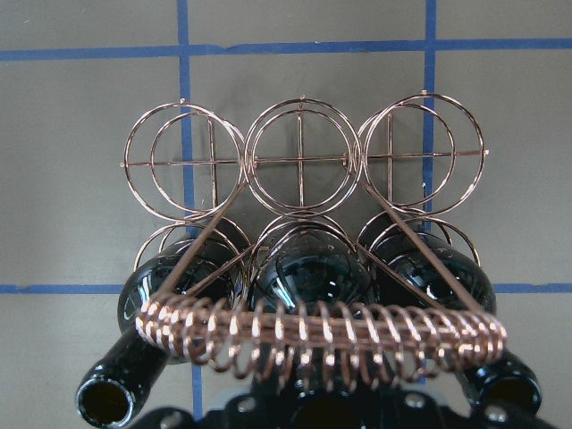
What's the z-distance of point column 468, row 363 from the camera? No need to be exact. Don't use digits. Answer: Ten centimetres
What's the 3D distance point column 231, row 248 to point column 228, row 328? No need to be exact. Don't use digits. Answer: Twenty-three centimetres
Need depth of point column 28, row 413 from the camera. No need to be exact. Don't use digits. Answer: Forty-six centimetres
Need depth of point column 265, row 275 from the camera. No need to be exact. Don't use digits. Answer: Twenty-one centimetres
